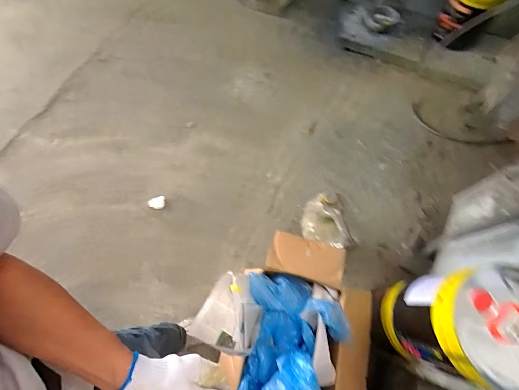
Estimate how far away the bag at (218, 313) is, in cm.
92.9
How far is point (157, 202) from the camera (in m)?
1.452
